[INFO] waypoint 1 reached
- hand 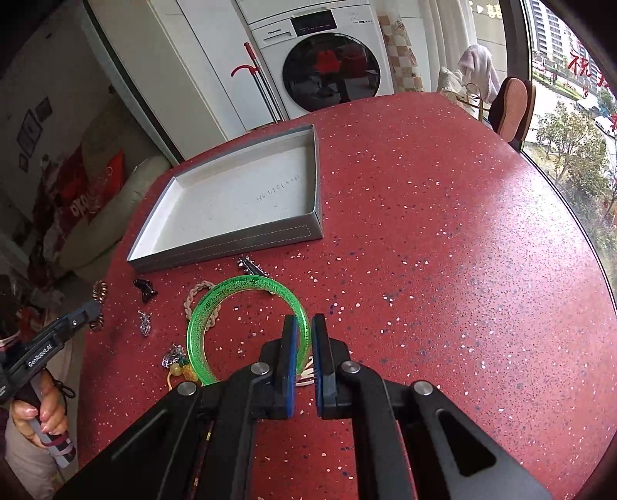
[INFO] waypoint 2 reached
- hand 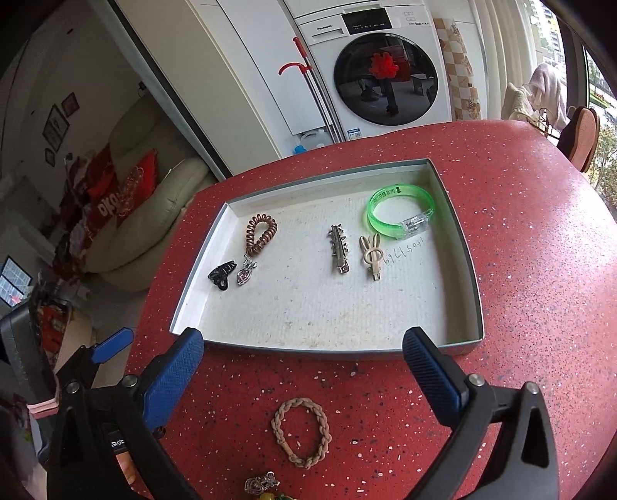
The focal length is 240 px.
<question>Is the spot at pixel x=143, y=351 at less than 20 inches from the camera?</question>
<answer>yep</answer>
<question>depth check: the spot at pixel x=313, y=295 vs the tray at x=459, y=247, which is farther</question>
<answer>the spot at pixel x=313, y=295</answer>
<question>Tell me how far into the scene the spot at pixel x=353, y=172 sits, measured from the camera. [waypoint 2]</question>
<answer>10.5 inches</answer>
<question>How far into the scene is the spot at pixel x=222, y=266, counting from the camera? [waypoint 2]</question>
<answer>11.1 inches</answer>
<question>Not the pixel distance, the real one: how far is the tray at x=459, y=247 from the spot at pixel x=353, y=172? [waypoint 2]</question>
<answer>6.1 inches</answer>
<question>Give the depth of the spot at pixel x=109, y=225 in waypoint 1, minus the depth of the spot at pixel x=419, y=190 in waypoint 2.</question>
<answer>24.8 inches</answer>
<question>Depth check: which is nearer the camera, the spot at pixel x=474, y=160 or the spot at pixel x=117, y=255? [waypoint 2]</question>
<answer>the spot at pixel x=474, y=160</answer>
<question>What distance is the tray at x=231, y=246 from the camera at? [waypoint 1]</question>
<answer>9.8 inches</answer>
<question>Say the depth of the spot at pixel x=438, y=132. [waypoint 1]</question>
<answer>11.1 inches</answer>
